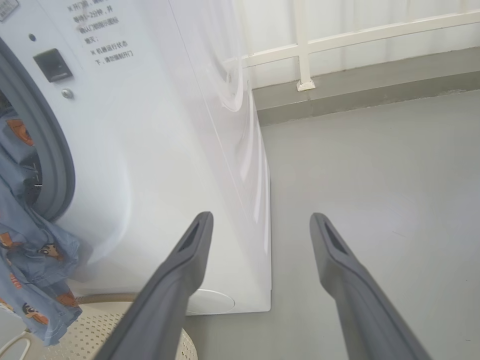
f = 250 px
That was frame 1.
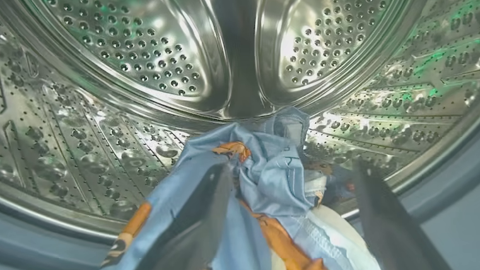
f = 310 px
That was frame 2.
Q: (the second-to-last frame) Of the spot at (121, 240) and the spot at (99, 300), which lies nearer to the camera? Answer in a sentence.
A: Between the spot at (121, 240) and the spot at (99, 300), the lens is nearest to the spot at (121, 240).
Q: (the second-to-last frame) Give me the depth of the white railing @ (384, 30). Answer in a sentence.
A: The camera sees the white railing @ (384, 30) at a depth of 920 mm.
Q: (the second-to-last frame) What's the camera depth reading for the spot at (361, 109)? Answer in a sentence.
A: In camera coordinates, the spot at (361, 109) has a depth of 955 mm.
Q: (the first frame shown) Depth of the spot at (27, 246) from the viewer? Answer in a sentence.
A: The spot at (27, 246) sits 293 mm from the camera.
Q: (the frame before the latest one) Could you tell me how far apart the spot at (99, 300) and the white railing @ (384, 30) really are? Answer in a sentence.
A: Measured point to point, the spot at (99, 300) and the white railing @ (384, 30) are 1215 mm apart.
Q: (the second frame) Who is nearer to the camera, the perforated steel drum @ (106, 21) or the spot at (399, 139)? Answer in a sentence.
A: From the camera's viewpoint, the closer of the perforated steel drum @ (106, 21) and the spot at (399, 139) is the spot at (399, 139).
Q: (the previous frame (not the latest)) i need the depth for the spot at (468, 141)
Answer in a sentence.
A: From where the picture was taken, the spot at (468, 141) is about 656 mm away.
